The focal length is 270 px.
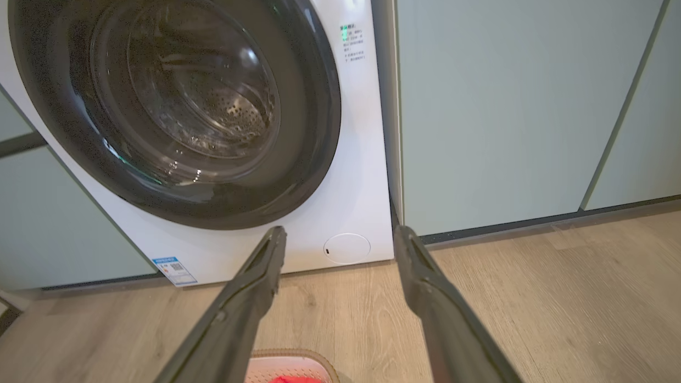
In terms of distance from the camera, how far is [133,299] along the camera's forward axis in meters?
0.767

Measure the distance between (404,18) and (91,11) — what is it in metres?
0.436

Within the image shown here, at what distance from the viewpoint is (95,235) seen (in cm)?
62.1

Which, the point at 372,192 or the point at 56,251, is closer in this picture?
the point at 372,192

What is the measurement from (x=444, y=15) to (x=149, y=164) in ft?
1.854

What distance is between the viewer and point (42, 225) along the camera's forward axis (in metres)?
0.594

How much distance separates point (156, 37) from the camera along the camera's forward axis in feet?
1.289

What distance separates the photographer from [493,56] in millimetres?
429

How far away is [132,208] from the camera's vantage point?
1.824ft

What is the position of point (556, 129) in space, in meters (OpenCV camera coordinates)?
(0.415, -0.120, 0.513)

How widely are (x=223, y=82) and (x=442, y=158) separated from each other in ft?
1.378

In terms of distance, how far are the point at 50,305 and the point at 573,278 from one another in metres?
1.492

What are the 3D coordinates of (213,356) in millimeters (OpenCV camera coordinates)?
(-28, 37, 59)

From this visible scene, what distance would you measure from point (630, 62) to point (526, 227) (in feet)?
1.401

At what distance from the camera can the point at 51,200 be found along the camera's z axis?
55.0 centimetres

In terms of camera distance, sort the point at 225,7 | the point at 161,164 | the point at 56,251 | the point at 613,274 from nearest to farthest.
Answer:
the point at 225,7 < the point at 161,164 < the point at 613,274 < the point at 56,251

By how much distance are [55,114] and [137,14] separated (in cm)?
21.2

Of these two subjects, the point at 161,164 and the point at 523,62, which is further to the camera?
the point at 161,164

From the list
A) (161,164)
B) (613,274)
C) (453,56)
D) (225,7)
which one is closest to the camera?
(225,7)

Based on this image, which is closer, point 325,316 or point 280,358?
point 280,358

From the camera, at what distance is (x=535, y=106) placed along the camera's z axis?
0.483 m

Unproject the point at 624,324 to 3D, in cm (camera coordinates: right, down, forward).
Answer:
(54.7, 25.6, 49.8)

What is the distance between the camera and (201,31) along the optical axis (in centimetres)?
38.1
